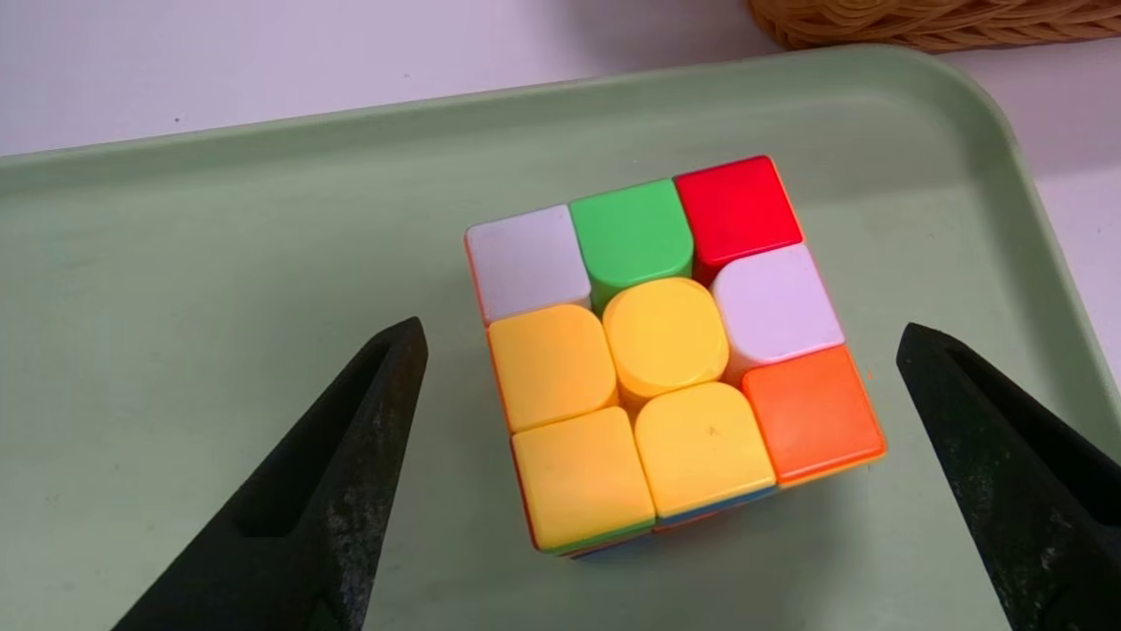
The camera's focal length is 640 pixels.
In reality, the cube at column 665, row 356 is 2 cm wide.
